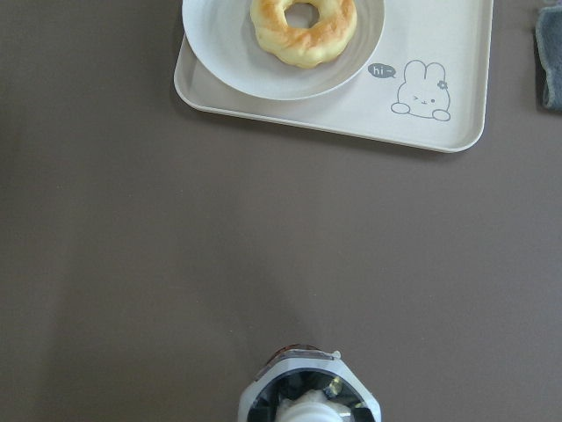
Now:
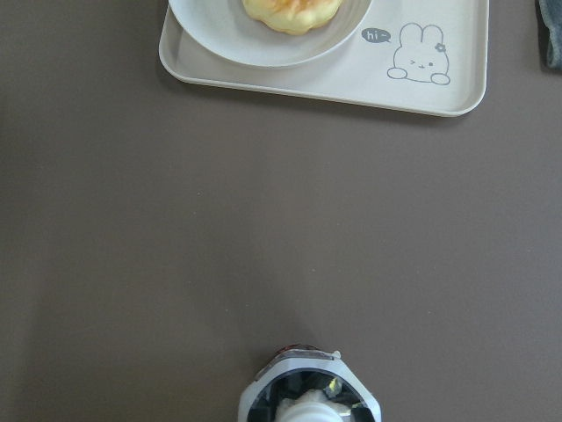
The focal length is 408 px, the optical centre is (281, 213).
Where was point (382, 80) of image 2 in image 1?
[386, 114]
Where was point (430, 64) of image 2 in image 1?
[432, 101]
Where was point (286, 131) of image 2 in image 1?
[294, 161]
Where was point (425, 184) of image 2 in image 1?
[424, 216]
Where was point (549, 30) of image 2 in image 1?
[546, 72]
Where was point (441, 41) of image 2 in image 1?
[443, 79]
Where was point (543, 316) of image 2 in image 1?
[531, 345]
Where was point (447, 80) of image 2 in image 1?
[447, 116]
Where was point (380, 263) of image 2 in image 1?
[380, 291]
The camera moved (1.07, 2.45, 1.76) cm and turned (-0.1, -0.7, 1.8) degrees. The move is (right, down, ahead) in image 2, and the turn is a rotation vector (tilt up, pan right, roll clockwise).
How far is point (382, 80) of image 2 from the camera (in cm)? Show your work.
Match in image 1: (386, 114)
Lens distortion: small
With the camera's turn undone = (386, 114) rotated by (0.1, 0.7, -1.8) degrees = (388, 110)
Shift in y = 110 - 80 = 30 px
Pixels from centre = 110 - 213 = -103 px
Depth = (focal length × move down - pixels from centre × move ahead) / shift = (408 × 2.45 - (-103) × 1.76) / 30 = (999.6 - (-181.28)) / 30 = 1180.88 / 30 = 39.4 cm
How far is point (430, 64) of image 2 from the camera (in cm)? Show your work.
Match in image 1: (432, 101)
Lens distortion: small
With the camera's turn undone = (432, 101) rotated by (0.1, 0.7, -1.8) degrees = (434, 95)
Shift in y = 95 - 64 = 31 px
Pixels from centre = 95 - 213 = -118 px
Depth = (focal length × move down - pixels from centre × move ahead) / shift = (408 × 2.45 - (-118) × 1.76) / 31 = (999.6 - (-207.68)) / 31 = 1207.28 / 31 = 38.9 cm
